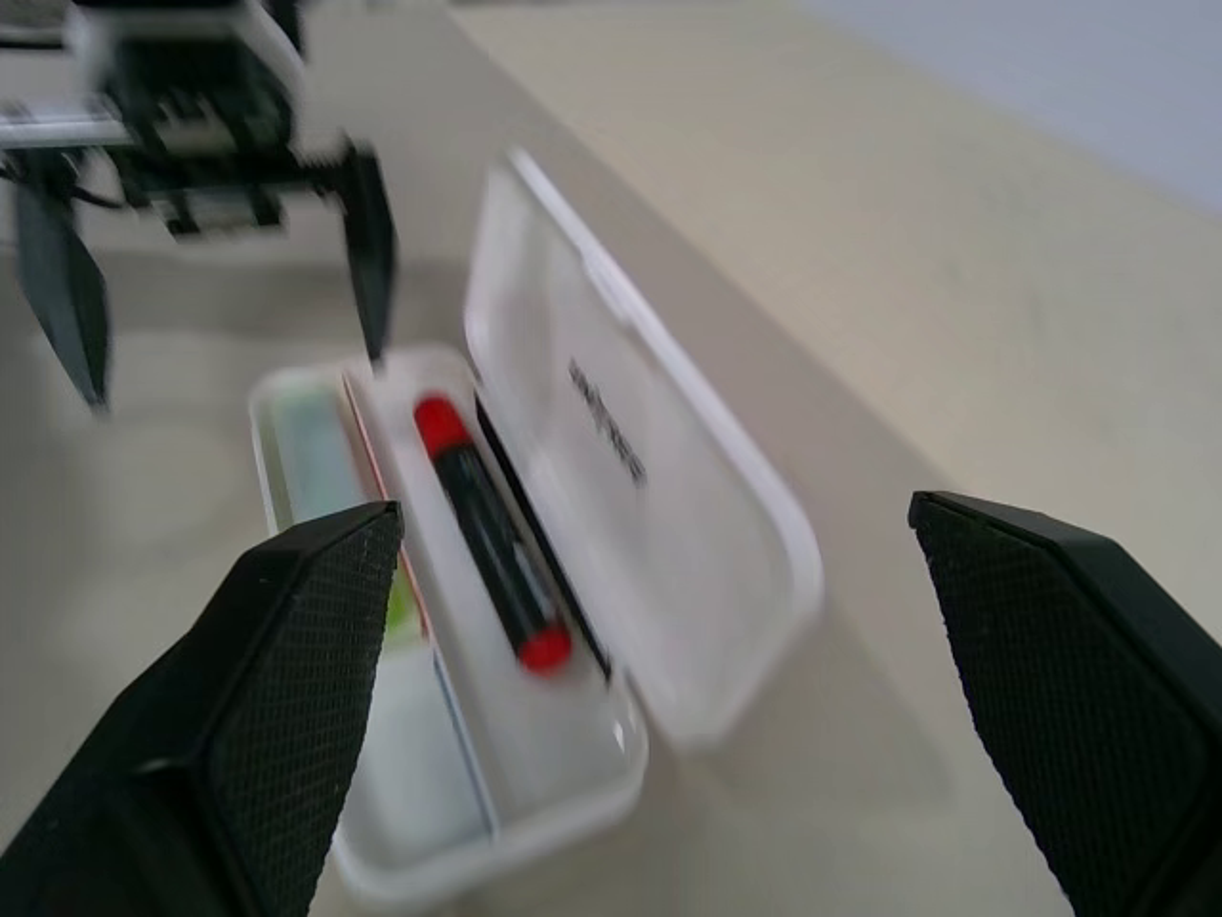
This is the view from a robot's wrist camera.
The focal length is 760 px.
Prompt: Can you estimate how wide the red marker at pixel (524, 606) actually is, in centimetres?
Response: 1.7 cm.

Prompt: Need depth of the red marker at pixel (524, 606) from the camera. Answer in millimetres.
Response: 241 mm.

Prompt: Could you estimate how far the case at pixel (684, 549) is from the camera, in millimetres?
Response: 197 mm.

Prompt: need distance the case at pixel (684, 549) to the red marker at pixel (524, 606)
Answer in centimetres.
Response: 6.8 cm.

